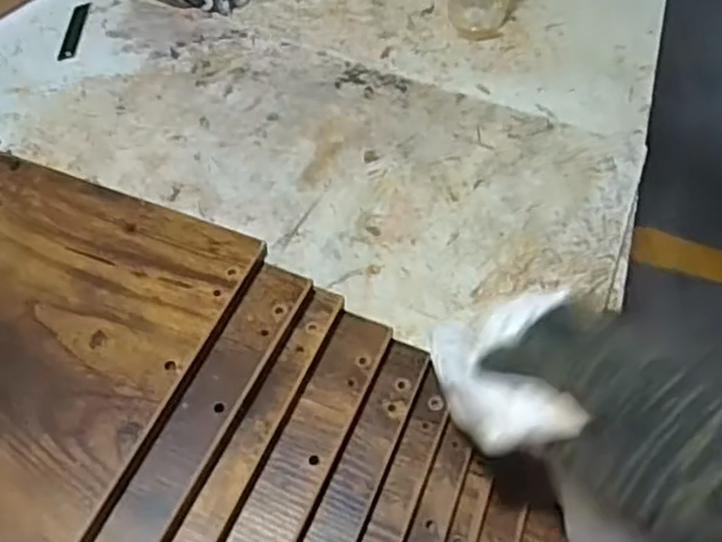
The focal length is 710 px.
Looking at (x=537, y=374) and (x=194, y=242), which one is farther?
(x=194, y=242)

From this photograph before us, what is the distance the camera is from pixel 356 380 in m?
0.390

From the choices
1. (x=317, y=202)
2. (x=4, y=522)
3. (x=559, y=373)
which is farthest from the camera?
(x=317, y=202)

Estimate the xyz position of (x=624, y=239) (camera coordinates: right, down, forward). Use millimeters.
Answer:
(213, -25, 584)

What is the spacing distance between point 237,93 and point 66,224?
12.27 inches

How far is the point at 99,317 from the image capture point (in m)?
0.363

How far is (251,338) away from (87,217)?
12.4 centimetres

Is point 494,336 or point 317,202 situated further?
point 317,202

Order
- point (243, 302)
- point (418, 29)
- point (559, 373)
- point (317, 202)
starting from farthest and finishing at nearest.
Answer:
point (418, 29), point (317, 202), point (243, 302), point (559, 373)

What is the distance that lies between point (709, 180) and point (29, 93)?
2107mm

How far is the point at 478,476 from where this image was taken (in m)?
0.410

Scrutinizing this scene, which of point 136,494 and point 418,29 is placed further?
point 418,29

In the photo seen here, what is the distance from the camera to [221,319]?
36.9 centimetres

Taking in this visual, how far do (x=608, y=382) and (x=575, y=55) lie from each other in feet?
1.766

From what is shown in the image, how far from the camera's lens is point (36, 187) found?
41.6cm

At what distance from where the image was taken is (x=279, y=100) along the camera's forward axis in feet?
2.187

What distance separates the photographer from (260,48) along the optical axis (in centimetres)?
71.5

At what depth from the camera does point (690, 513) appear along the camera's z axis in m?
0.303

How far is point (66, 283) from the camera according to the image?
374 mm

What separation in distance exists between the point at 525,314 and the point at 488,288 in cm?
13.9

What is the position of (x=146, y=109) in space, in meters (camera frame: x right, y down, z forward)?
(-0.200, -0.151, 0.650)

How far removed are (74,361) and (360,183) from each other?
31.7 centimetres

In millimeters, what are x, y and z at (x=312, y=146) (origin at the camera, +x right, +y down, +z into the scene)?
(-43, -112, 631)
